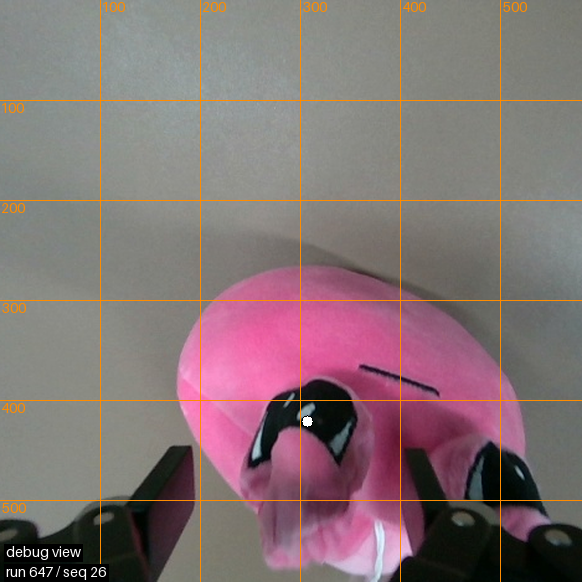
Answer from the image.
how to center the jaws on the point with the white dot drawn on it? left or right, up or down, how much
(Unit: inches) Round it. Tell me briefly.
Shift it 0 inches right and 1 inch up.

